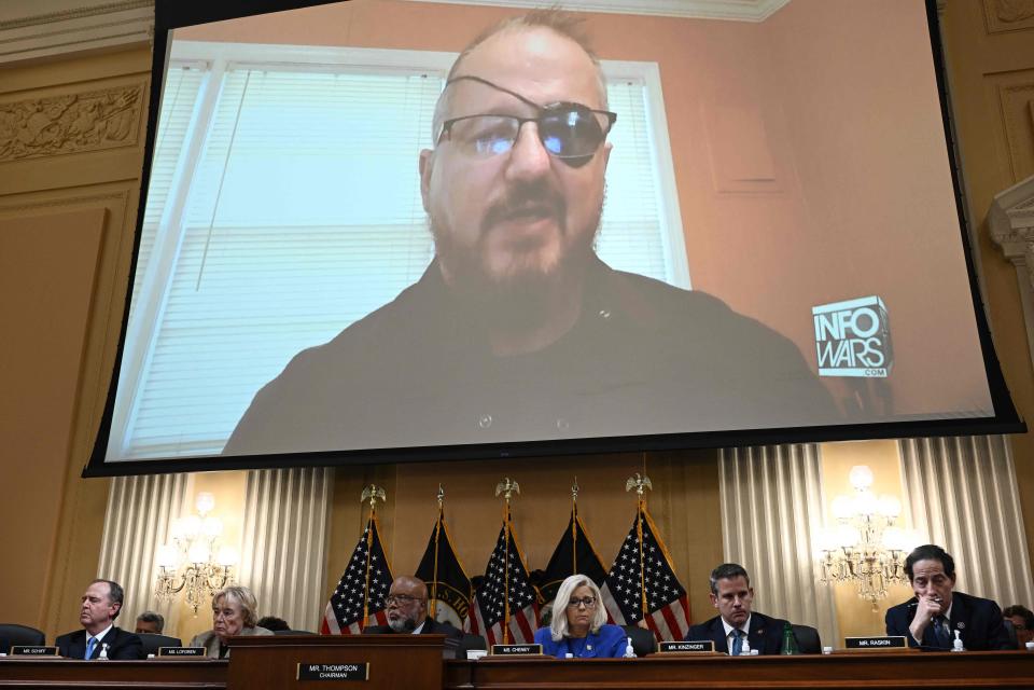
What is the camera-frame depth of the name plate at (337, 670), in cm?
391.6
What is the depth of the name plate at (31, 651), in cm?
471.1
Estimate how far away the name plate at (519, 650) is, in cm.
417.2
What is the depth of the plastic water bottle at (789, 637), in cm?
418.8
